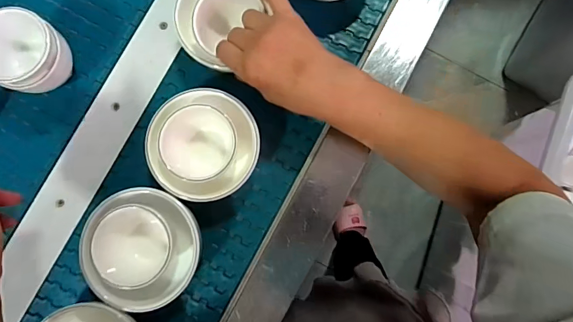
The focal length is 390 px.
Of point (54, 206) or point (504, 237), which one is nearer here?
point (504, 237)

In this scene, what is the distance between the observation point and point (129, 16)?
46.5 centimetres

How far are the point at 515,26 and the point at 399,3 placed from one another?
1160 millimetres

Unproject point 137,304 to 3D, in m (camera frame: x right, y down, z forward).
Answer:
(-0.150, 0.144, 0.402)

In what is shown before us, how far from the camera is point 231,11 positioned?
42.7 centimetres

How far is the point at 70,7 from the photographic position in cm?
46.5

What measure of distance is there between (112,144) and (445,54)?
1.47 metres

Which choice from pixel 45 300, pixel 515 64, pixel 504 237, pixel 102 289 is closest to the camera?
pixel 504 237

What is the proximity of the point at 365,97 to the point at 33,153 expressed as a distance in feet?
1.26

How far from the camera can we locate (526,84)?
127.7 centimetres

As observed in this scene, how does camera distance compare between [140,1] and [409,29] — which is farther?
[140,1]

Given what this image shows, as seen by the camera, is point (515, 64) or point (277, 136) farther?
point (515, 64)

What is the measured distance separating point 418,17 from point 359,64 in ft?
0.27

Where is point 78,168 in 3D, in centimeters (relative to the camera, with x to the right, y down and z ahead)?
(-23.5, 0.8, 44.9)

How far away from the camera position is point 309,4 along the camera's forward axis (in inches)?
18.19

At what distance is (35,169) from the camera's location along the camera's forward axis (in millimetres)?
461

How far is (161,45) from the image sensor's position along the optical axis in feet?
1.51

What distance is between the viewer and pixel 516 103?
4.326 ft

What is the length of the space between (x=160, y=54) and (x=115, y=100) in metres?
0.07

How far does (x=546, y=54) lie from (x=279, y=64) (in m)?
1.21

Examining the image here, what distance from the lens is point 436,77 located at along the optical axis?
4.372ft

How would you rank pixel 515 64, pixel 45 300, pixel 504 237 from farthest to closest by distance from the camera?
pixel 515 64
pixel 45 300
pixel 504 237

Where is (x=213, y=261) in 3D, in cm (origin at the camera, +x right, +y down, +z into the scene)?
(-8.1, 11.2, 44.5)
